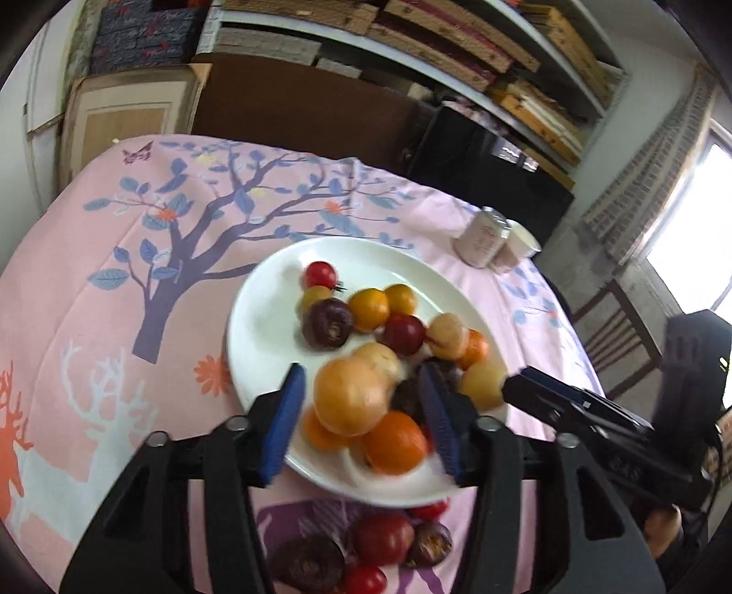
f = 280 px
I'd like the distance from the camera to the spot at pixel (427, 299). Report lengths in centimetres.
Roughly 31.1 cm

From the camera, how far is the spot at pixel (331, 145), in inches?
Roughly 37.4 in

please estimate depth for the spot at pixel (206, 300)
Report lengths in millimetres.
Roughly 216 mm

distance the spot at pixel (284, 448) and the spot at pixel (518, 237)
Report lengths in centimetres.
Roughly 45.2 cm

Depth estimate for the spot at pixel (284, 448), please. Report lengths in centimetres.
Roughly 7.6 cm

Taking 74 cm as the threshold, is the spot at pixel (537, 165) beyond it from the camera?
Yes

